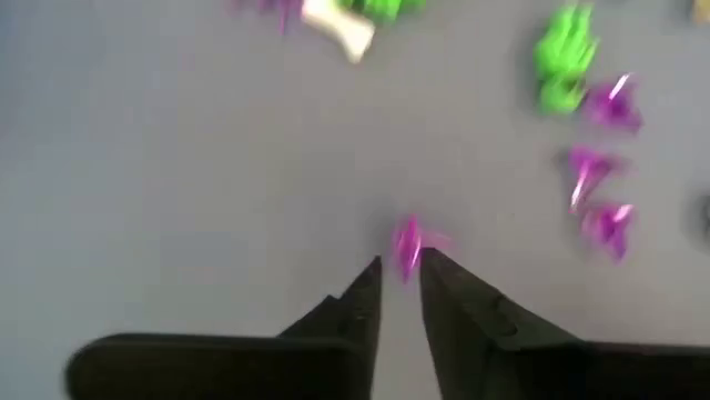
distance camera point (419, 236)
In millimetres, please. Roughly 132 millimetres.
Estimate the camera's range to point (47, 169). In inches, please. Roughly 4 inches.
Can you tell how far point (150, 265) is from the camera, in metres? Roughly 0.12 metres.
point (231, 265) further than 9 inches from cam No.
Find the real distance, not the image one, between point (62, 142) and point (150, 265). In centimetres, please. Roughly 5 centimetres.
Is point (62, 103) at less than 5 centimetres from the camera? No.
